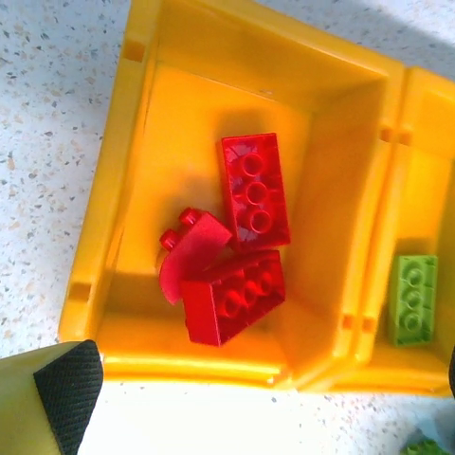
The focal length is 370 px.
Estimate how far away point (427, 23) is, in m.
0.27
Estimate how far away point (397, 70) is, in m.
0.17
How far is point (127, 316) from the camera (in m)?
0.20
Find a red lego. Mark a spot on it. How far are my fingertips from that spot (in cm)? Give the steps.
Where the fingertips would meet: at (276, 362), depth ≈ 9.3 cm
Red lego: at (231, 294), depth ≈ 18.2 cm
Forward = object depth − fingertip depth = 18.2 − 9.3 = 8.9 cm
Right of the fingertips ≈ -2.1 cm
Down from the fingertips ≈ -0.1 cm
Distance = √(forward² + right² + down²) = √(8.9² + (-2.1)² + (-0.1)²) = 9.1 cm
